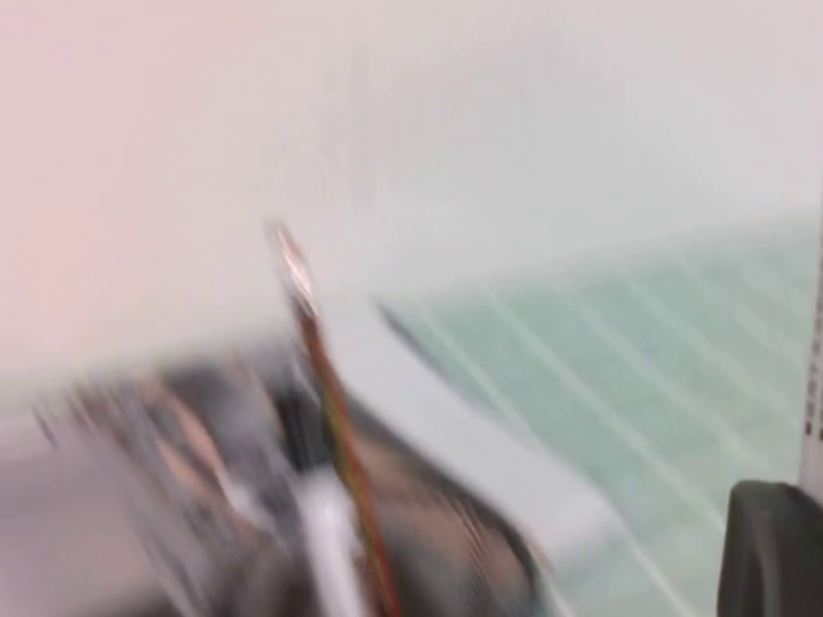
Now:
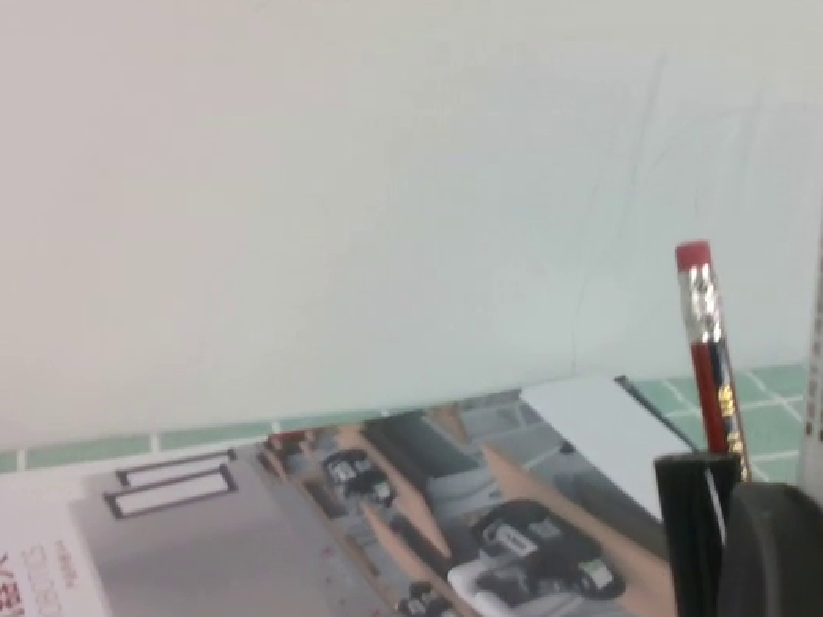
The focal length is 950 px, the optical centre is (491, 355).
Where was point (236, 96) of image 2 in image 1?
[37, 152]
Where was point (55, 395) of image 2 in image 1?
out of view
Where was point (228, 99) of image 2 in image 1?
[31, 155]
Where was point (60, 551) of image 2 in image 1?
out of view
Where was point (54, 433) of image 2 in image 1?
out of view
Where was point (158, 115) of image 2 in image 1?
out of view
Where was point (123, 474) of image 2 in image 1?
out of view
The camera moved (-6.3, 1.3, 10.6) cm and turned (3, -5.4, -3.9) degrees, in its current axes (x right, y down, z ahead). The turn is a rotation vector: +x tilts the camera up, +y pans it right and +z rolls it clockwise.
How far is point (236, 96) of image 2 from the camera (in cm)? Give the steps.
In image 1: (37, 152)
Lens distortion: small
With the camera's turn undone = (37, 152) rotated by (-3, 5.4, 3.9) degrees = (159, 184)
Disparity in y = 184 - 96 = 88 px
Pixels from centre = 184 - 355 = -171 px
Depth = (focal length · move down - pixels from centre · move ahead) / disparity = (950 · 1.3 - (-171) · 10.6) / 88 = (1235 - (-1812.6)) / 88 = 3047.6 / 88 = 34.6 cm
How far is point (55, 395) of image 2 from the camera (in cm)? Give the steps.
In image 1: out of view, so can't triangulate
Depth by eye ≈ 37.3 cm
